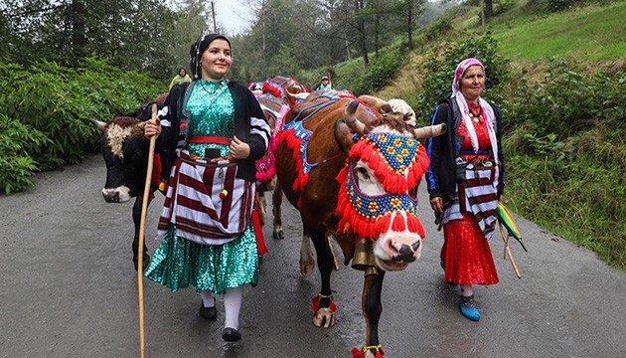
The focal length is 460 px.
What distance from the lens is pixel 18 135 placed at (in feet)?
25.0

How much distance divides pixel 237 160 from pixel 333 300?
5.46ft

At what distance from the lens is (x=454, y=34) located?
23922 millimetres

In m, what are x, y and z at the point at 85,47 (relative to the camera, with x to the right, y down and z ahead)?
(-8.39, -4.86, 16.86)

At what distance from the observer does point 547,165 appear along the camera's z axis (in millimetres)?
6941

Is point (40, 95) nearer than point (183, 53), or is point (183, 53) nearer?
point (40, 95)

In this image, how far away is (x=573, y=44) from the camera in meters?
12.1

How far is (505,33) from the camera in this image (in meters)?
21.3

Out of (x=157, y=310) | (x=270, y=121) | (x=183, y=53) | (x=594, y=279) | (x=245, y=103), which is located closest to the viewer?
(x=245, y=103)

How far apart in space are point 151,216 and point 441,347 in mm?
4446

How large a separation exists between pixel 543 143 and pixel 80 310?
6.85 m

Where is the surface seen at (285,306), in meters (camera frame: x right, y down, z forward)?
(-0.24, 1.13, 4.04)

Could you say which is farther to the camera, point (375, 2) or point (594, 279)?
point (375, 2)

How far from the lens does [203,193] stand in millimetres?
3141

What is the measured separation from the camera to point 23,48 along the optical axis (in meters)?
15.1

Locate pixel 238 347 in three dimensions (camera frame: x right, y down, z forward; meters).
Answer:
(-0.55, 1.26, 3.41)

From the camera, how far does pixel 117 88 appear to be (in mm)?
12703

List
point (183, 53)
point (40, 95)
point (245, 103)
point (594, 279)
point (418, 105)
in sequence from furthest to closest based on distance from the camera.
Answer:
point (183, 53) > point (418, 105) > point (40, 95) > point (594, 279) > point (245, 103)

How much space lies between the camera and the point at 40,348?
3.31m

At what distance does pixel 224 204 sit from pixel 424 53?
18945mm

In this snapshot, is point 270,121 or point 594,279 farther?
point 270,121

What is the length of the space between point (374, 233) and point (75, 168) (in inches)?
322

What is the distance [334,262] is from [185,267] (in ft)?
6.00
